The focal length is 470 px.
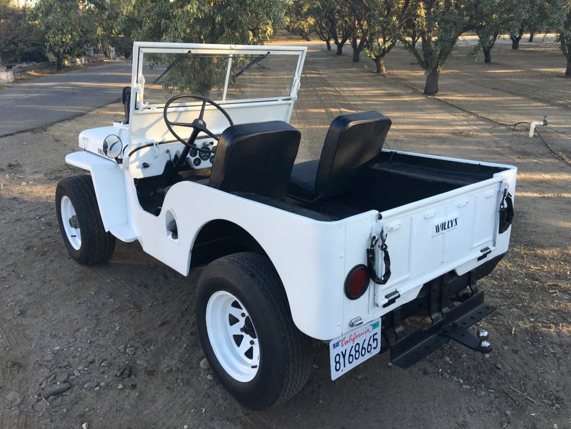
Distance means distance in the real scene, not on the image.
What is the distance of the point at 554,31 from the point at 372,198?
587 inches

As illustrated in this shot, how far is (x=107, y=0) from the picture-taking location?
9734mm

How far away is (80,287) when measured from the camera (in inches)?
154

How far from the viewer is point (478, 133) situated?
32.5ft

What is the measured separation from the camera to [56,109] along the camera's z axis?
1389 cm

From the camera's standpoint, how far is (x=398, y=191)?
345cm

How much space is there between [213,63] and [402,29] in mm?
14330

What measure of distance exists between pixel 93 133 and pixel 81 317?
170cm

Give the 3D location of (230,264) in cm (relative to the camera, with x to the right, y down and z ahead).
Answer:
(-29, 26, 247)

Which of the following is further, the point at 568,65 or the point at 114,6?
the point at 568,65

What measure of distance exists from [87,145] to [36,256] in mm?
1175

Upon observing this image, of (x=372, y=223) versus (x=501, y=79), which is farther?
(x=501, y=79)

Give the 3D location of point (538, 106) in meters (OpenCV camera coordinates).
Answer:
(7.11, -3.02, 13.19)

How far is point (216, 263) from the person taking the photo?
2557 millimetres

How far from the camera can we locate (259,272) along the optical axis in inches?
93.3

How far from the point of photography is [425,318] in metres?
3.40

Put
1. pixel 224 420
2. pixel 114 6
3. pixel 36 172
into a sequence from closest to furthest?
pixel 224 420 → pixel 36 172 → pixel 114 6

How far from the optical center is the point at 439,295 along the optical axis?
8.91 feet

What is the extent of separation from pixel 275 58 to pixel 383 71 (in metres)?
22.2

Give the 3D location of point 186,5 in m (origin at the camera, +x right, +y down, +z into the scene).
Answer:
(-1.81, -3.82, 8.59)

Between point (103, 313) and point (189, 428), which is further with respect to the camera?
point (103, 313)

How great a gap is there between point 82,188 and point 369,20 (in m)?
19.4

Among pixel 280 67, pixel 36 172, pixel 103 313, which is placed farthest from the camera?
pixel 36 172
